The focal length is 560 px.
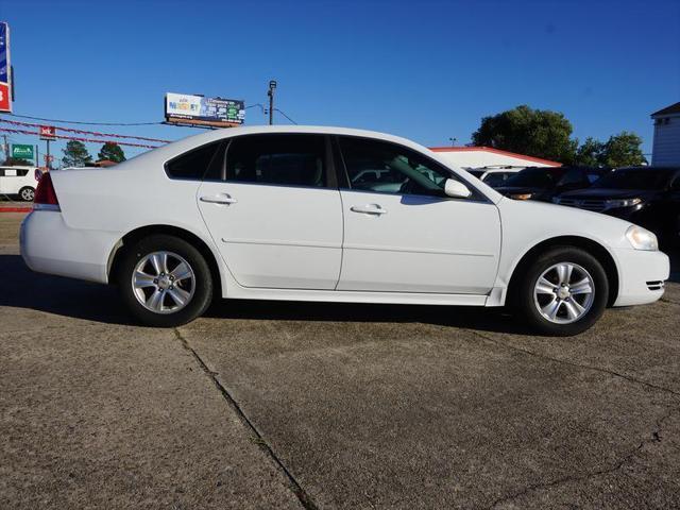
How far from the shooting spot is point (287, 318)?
4.66 m

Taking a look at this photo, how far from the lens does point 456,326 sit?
4582mm

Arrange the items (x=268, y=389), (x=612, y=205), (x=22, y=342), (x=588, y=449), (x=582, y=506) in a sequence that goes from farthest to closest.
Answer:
(x=612, y=205) > (x=22, y=342) > (x=268, y=389) > (x=588, y=449) > (x=582, y=506)

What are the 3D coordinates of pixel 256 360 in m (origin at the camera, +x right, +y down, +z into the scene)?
(-0.54, 0.68, 3.60)

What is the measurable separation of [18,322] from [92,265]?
820 millimetres

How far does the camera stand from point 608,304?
444 cm

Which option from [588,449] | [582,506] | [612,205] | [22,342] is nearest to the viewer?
[582,506]

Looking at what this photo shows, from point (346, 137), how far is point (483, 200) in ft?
3.80

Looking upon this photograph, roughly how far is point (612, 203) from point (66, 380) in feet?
29.7

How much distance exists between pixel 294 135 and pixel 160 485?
9.28ft

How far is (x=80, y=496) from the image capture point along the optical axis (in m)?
2.09

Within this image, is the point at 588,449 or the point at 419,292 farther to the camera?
the point at 419,292

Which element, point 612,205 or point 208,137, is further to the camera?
point 612,205

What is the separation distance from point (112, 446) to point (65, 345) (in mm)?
1594

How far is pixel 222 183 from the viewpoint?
13.5 feet

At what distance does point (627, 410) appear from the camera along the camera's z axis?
3.03 meters

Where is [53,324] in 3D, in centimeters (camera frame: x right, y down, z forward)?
(-220, 53, 427)

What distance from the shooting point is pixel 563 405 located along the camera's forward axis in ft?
10.1

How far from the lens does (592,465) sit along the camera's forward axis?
8.00 ft

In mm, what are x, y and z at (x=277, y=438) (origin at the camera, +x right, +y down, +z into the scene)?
(-288, 851, 2582)

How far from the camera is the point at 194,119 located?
55.0 m

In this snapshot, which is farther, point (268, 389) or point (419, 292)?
point (419, 292)

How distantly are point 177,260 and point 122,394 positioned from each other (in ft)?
4.40
